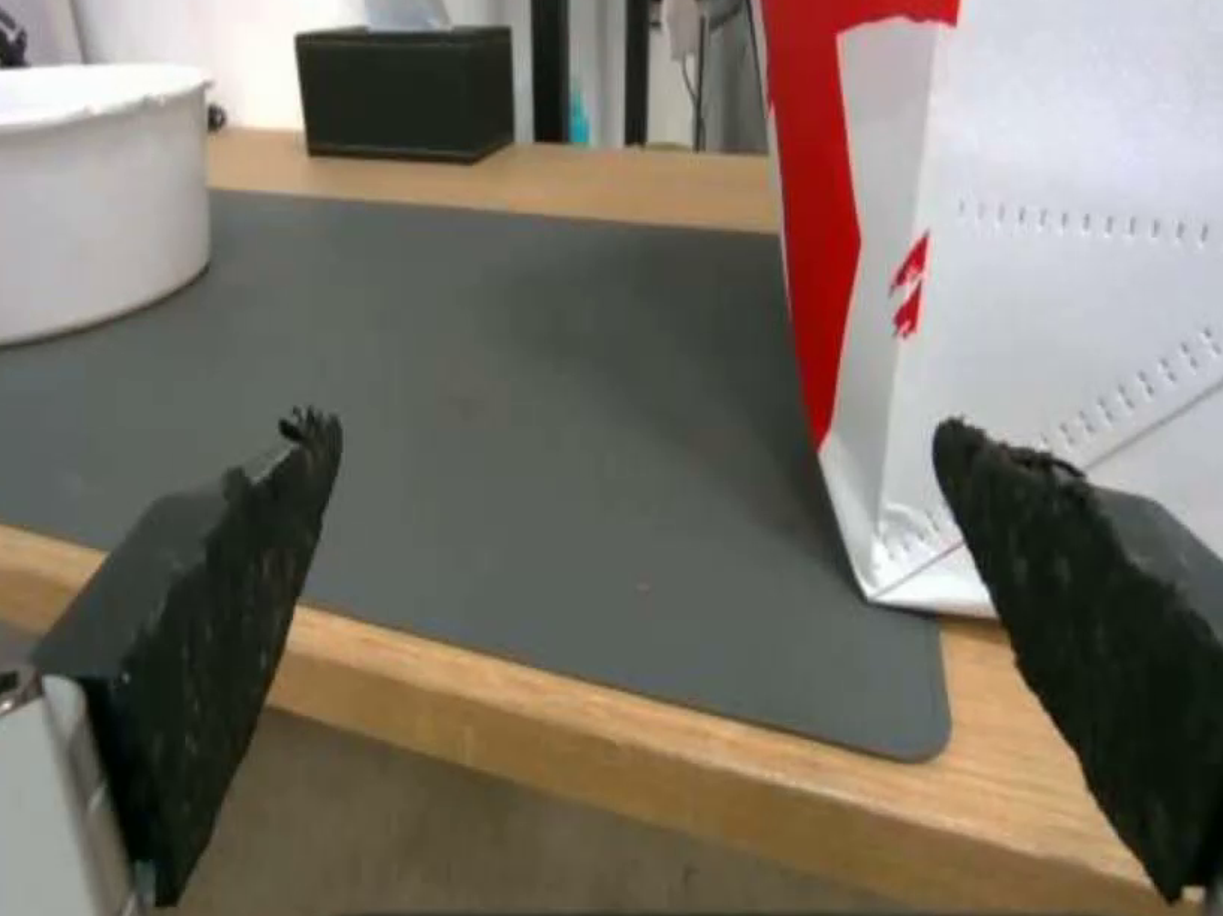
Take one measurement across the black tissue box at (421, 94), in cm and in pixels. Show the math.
Real span ≈ 22.7 cm
Edges: (303, 96), (512, 94)
Apparent span = sqrt((512 - 303)^2 + (96 - 94)^2) = 209 px
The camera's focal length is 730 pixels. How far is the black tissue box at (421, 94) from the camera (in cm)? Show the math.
Depth = focal length * real span / apparent span = 730 * 22.7 / 209 = 79.3 cm
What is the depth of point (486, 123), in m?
0.787
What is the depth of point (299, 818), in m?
1.075
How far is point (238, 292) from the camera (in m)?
0.473
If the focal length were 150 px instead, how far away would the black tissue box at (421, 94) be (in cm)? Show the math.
Depth = focal length * real span / apparent span = 150 * 22.7 / 209 = 16.3 cm
